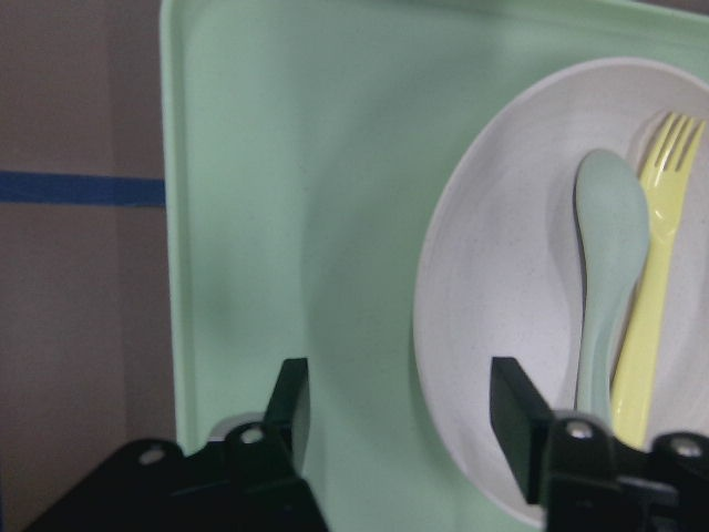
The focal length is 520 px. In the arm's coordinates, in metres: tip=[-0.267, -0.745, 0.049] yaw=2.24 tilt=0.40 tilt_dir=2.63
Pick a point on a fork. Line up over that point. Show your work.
Fork: pixel (670, 157)
Going straight down, the gripper lands at: (358, 361)
Error right in the image ≈ 0.144 m
Error up in the image ≈ 0.080 m
Image right, in the arm's axes = (cos(yaw), sin(yaw)) = (cos(2.24), sin(2.24)) = (-0.620, 0.784)
Image up, in the arm's axes = (-sin(yaw), cos(yaw)) = (-0.784, -0.620)
Move = error right × image right + error up × image up = 0.144 × (-0.620, 0.784) + 0.080 × (-0.784, -0.620) = (-0.152, 0.063) m
Target = tip + move = (-0.267, -0.745) + (-0.152, 0.063) = (-0.419, -0.682) m
Length of the move = √((-0.152)² + 0.063²) = 0.165 m
Lined up before the move (within 0.02 m)? 0.165 ≥ 0.02, so no
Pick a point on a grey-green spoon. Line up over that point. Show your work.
Grey-green spoon: pixel (612, 205)
Going straight down, the gripper lands at: (358, 361)
Error right in the image ≈ 0.107 m
Error up in the image ≈ 0.058 m
Image right, in the arm's axes = (cos(yaw), sin(yaw)) = (cos(2.24), sin(2.24)) = (-0.620, 0.784)
Image up, in the arm's axes = (-sin(yaw), cos(yaw)) = (-0.784, -0.620)
Move = error right × image right + error up × image up = 0.107 × (-0.620, 0.784) + 0.058 × (-0.784, -0.620) = (-0.112, 0.048) m
Target = tip + move = (-0.267, -0.745) + (-0.112, 0.048) = (-0.379, -0.697) m
Length of the move = √((-0.112)² + 0.048²) = 0.122 m
Lined up before the move (within 0.02 m)? 0.122 ≥ 0.02, so no
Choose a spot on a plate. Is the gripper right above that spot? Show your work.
Plate: pixel (501, 277)
Going straight down, the gripper lands at: (358, 361)
Error right in the image ≈ 0.061 m
Error up in the image ≈ 0.029 m
Image right, in the arm's axes = (cos(yaw), sin(yaw)) = (cos(2.24), sin(2.24)) = (-0.620, 0.784)
Image up, in the arm's axes = (-sin(yaw), cos(yaw)) = (-0.784, -0.620)
Move = error right × image right + error up × image up = 0.061 × (-0.620, 0.784) + 0.029 × (-0.784, -0.620) = (-0.061, 0.030) m
Target = tip + move = (-0.267, -0.745) + (-0.061, 0.030) = (-0.328, -0.715) m
Length of the move = √((-0.061)² + 0.030²) = 0.068 m
Lined up (within 0.02 m)? 0.068 ≥ 0.02, so no
